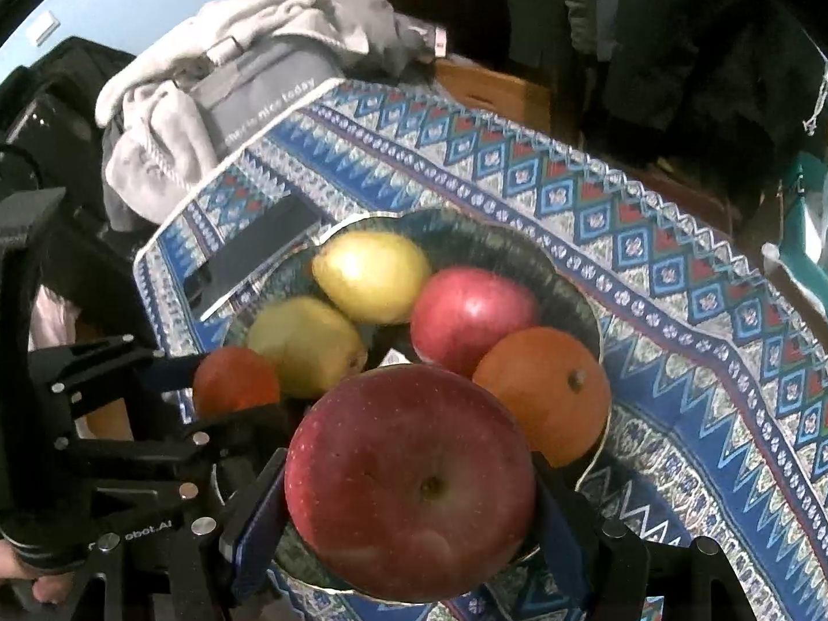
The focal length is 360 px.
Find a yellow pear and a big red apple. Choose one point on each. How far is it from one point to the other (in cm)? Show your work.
Yellow pear: at (371, 275), depth ≈ 20.1 cm
Big red apple: at (408, 480), depth ≈ 7.9 cm
Offset in the image plane ≈ 8.1 cm
Depth offset = 20.1 − 7.9 = 12.2 cm
Total distance = √(offset in the image plane² + depth offset²) = √(8.1² + 12.2²) = 14.6 cm
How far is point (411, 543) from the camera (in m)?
0.076
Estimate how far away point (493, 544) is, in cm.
7.9
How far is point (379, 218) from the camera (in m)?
0.241
